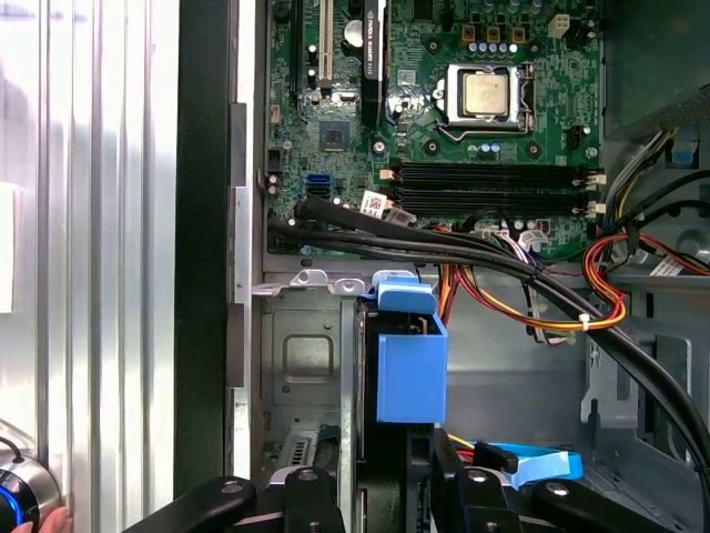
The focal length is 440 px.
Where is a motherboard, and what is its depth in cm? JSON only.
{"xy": [423, 113], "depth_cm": 32.0}
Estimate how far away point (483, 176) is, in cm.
31.6
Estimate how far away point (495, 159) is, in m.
0.321
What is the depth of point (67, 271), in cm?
33.4
